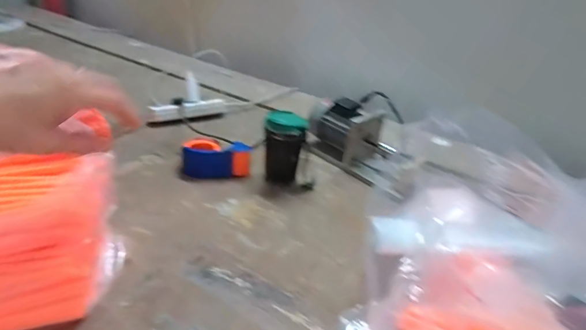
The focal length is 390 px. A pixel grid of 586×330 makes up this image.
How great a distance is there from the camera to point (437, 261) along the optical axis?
0.52 m

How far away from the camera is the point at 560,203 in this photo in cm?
62.9

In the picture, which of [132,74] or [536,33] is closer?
[536,33]

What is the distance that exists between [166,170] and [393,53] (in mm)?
681

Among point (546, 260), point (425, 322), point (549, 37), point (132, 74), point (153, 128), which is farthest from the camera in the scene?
point (132, 74)

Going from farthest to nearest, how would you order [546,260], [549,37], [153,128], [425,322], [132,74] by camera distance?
[132,74] → [549,37] → [153,128] → [546,260] → [425,322]

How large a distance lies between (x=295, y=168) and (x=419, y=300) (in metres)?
0.37

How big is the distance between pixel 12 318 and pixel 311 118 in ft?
2.15

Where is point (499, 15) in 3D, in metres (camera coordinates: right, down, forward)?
(0.562, -0.407, 1.065)

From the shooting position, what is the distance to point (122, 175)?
75.6cm

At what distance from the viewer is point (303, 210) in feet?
2.46

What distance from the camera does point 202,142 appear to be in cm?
82.3

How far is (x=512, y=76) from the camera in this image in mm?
1119

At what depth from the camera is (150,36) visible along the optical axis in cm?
153.0

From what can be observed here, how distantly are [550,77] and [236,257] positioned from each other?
1.01 metres

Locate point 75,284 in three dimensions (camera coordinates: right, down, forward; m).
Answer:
(-0.250, 0.137, 0.451)

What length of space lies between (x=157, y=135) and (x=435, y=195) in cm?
65.2

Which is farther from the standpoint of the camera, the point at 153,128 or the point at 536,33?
the point at 536,33

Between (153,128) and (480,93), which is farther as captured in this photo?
(480,93)

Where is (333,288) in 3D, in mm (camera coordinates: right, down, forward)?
(60, 182, 580)

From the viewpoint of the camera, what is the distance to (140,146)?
93.6cm

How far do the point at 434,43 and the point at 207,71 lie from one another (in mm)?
675

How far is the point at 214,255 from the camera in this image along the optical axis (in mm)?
611
